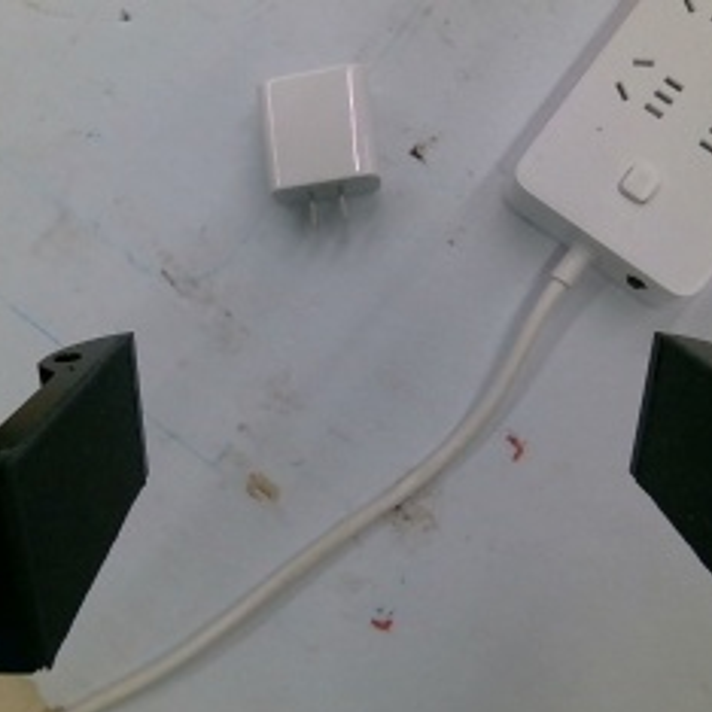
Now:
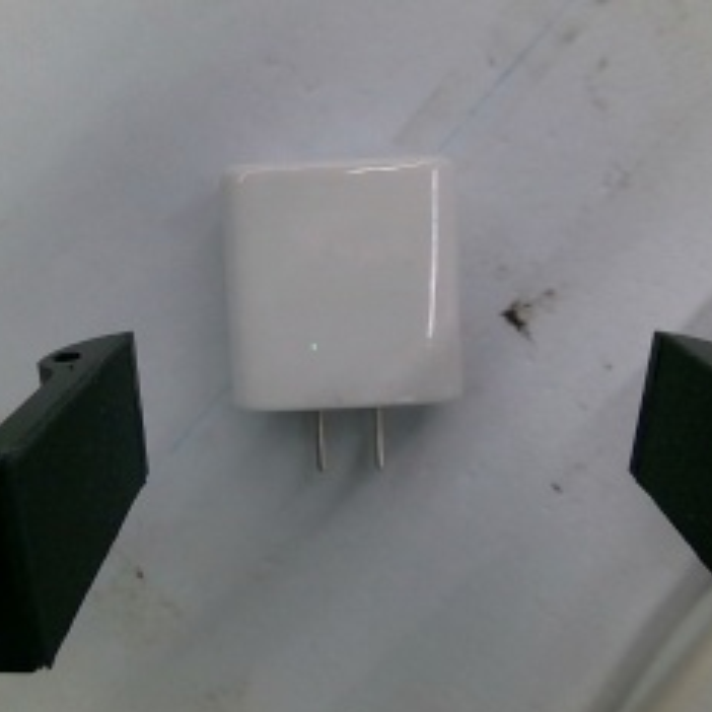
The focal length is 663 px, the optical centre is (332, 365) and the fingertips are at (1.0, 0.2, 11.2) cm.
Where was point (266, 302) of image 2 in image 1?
[280, 138]
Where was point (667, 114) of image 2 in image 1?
[484, 41]
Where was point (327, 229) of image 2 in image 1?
[304, 102]
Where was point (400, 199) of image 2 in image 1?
[335, 83]
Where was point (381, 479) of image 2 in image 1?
[353, 246]
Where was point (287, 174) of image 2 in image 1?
[286, 81]
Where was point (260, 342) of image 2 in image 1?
[278, 155]
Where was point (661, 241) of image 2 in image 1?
[490, 105]
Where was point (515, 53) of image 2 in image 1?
[401, 23]
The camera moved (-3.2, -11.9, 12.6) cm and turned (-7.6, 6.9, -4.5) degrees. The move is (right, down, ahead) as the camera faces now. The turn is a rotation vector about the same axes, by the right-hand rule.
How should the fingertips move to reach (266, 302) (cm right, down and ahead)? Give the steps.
In image 1: (280, 138)
Lens distortion: small
With the camera's turn undone = (280, 138) rotated by (7.6, -6.9, 4.5) degrees = (216, 23)
Parallax in y = 23 − 302 = -279 px
Pixels from centre = 23 − 365 = -342 px
Depth = (focal length × move down − pixels from centre × move ahead) / parallax = (663 × (-11.9) − (-342) × 12.6) / (-279) = (-7889.7 − (-4309.2)) / (-279) = -3580.5 / (-279) = 12.8 cm
Right of the camera = (x − centre x) × depth / focal length = (266 − 332) × 12.8 / 663 = -1.3 cm
Down from the camera = (y − centre y) × depth / focal length = (302 − 365) × 12.8 / 663 = -1.2 cm
From the fingertips = (right, down, depth) − fingertips = (-1.3, -1.2, 12.8) − (1.0, 0.2, 11.2) = (-2.3, -1.4, 1.6) cm
If I closed now, would that point be between the fingertips? no
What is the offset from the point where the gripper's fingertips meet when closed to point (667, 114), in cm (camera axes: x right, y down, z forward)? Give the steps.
In image 1: (484, 41)
Lens distortion: small
With the camera's turn undone = (484, 41) rotated by (7.6, -6.9, 4.5) degrees = (440, -56)
Parallax in x = 440 − 667 = -227 px
Pixels from centre = 440 − 332 = 108 px
Depth = (focal length × move right − pixels from centre × move ahead) / parallax = (663 × (-3.2) − 108 × 12.6) / (-227) = (-2121.6 − 1360.8) / (-227) = -3482.4 / (-227) = 15.3 cm
Right of the camera = (x − centre x) × depth / focal length = (667 − 332) × 15.3 / 663 = 7.7 cm
Down from the camera = (y − centre y) × depth / focal length = (114 − 365) × 15.3 / 663 = -5.8 cm
From the fingertips = (right, down, depth) − fingertips = (7.7, -5.8, 15.3) − (1.0, 0.2, 11.2) = (6.7, -6.0, 4.1) cm
If I closed now, would that point be between the fingertips? no
